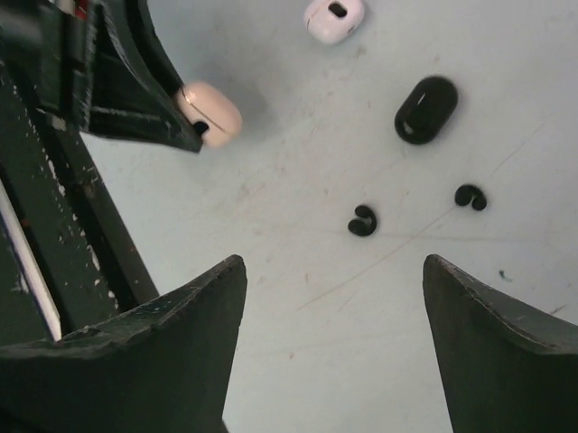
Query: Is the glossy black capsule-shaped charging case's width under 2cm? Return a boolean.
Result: false
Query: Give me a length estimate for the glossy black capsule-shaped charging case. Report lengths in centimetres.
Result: 6.3cm
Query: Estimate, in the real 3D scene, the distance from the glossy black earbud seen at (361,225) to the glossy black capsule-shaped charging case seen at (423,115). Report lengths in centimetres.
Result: 10.7cm
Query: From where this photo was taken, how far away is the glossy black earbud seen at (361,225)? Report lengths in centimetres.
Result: 31.9cm
